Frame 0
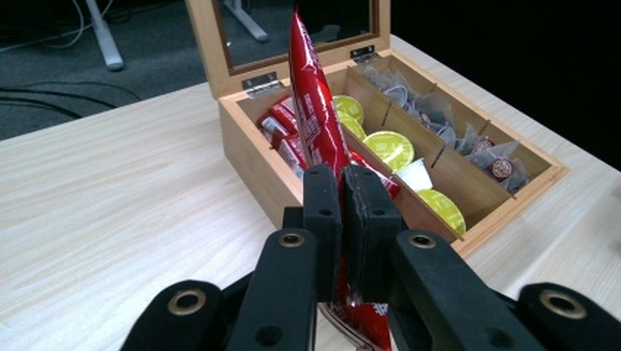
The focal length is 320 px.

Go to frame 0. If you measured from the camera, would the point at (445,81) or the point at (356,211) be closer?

The point at (356,211)

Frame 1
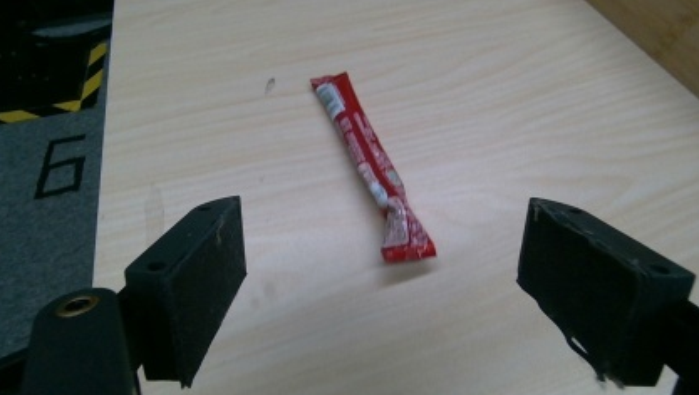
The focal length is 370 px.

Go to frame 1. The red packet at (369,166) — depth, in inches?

8.3 inches

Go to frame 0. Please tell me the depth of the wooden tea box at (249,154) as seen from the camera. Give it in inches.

11.0 inches

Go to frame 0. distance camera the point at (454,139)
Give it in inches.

12.5 inches

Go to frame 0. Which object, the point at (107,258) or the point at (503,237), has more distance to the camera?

The point at (503,237)

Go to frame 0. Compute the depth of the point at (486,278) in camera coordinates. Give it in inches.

11.3 inches

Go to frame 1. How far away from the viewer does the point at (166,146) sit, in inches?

9.0 inches

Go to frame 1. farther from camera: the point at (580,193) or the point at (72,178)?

The point at (72,178)

